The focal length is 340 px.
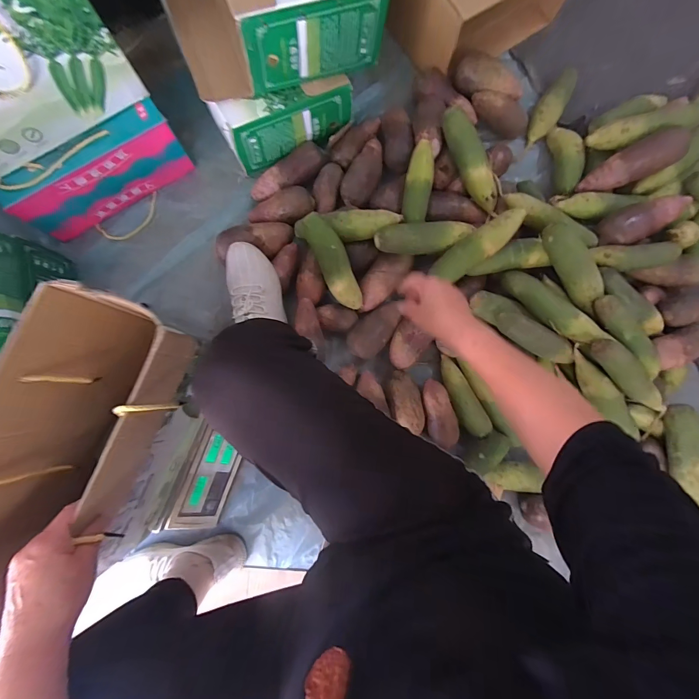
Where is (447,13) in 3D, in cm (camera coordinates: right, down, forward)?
(19.4, -66.4, 66.6)

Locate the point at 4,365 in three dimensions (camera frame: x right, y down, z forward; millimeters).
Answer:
(-360, 17, 351)

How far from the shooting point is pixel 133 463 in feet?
1.35

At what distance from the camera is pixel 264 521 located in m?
0.70

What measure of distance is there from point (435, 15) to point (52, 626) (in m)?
1.09

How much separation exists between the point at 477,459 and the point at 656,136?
75.3 centimetres

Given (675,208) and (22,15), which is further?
(675,208)

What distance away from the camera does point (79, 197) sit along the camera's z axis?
68.6 centimetres

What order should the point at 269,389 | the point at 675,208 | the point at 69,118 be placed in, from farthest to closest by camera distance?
the point at 675,208 → the point at 69,118 → the point at 269,389

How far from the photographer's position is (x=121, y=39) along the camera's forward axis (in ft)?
2.44

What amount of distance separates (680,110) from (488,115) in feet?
1.32

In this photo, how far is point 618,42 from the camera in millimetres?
916

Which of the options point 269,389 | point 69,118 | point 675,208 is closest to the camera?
point 269,389

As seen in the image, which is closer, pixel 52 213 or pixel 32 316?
pixel 32 316

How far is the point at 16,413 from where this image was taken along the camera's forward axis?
388mm

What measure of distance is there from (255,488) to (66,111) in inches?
30.29

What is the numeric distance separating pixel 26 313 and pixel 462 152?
761mm

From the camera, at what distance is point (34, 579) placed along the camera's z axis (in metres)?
0.30

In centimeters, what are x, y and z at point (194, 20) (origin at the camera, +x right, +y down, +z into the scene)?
(-30.8, -65.5, 67.2)

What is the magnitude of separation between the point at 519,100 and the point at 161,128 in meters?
0.79

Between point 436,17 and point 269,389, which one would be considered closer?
point 269,389

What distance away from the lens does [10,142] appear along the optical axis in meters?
0.58

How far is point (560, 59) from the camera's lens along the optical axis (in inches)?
32.95
